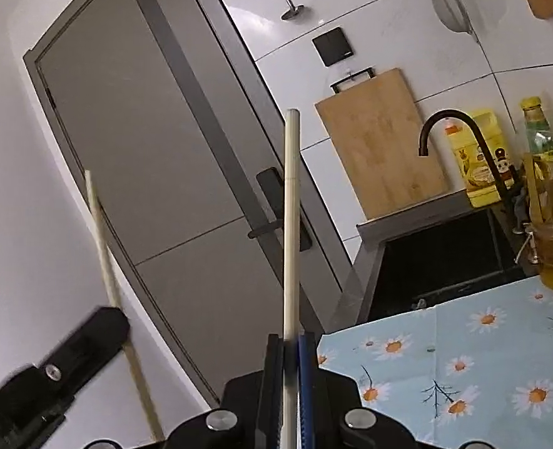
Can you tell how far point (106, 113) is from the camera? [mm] 1325 mm
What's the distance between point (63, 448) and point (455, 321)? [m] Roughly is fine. 1.35 m
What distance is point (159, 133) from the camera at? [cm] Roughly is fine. 128 cm
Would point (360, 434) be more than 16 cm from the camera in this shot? nope
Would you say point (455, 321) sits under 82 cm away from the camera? yep
